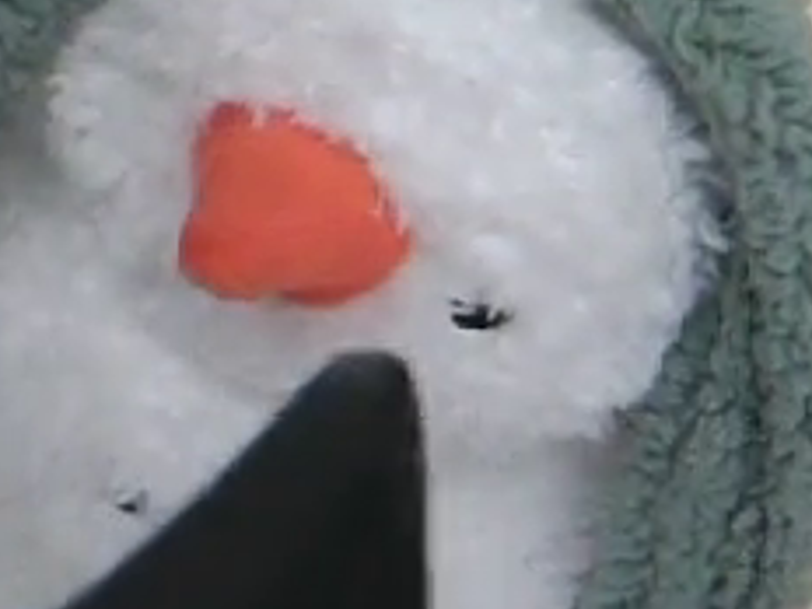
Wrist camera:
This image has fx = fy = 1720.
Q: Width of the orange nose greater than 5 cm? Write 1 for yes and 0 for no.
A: 0
